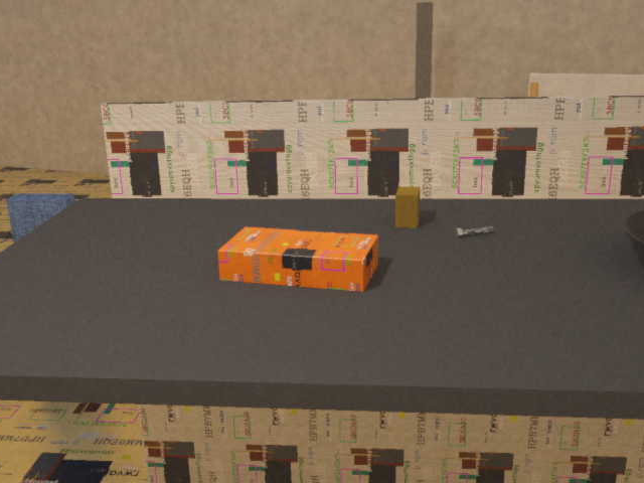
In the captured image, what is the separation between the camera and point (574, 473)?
1.55 meters

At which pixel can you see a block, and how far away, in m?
(408, 206), 1.046 m

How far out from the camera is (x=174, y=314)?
2.594 feet

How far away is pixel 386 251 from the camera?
96.6cm

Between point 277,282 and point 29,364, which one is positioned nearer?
point 29,364

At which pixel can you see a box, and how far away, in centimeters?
[300,259], 84.3 centimeters

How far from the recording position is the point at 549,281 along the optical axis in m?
0.85

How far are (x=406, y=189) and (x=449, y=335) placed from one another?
38.2cm

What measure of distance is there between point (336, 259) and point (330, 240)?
0.203 ft

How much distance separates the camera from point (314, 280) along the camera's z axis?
84.7cm

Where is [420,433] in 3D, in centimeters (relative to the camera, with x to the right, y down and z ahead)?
(21.0, 41.0, 154.9)

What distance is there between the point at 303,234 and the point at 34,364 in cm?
36.0

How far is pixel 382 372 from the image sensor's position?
660 mm

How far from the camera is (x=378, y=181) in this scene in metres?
1.38

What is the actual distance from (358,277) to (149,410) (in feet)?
3.05

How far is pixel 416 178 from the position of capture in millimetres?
1367

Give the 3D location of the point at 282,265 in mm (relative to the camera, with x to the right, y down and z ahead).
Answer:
(-47, 28, 852)
